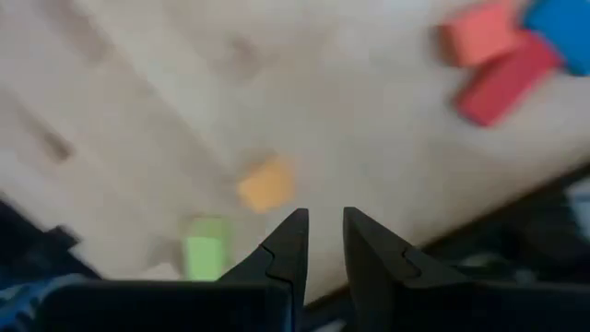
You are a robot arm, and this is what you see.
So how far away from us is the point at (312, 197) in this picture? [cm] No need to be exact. Its depth is about 25 centimeters.
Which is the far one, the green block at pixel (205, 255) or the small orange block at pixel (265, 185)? The green block, I'd say.
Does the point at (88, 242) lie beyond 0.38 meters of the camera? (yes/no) no
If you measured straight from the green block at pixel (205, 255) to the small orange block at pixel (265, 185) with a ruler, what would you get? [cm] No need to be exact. ~9 centimeters
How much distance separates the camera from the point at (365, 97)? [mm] Somewhere near 218 millimeters.
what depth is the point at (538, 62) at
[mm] About 190 millimeters from the camera.
